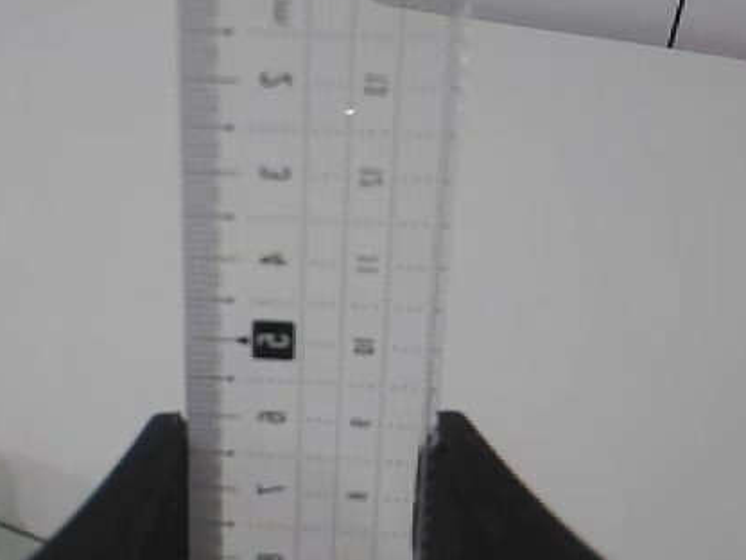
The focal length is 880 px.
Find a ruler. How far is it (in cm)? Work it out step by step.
Location: (320, 13)
Endpoints: (187, 287), (440, 287)
Size in pixels = 440 − 187 = 253 px
Real size ≈ 3.0 cm
Distance = focal length × real size / size in pixels = 880 × 3.0 / 253 = 10.4 cm
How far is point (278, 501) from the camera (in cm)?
10.9
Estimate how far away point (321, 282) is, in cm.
10.2
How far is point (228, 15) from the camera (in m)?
0.096
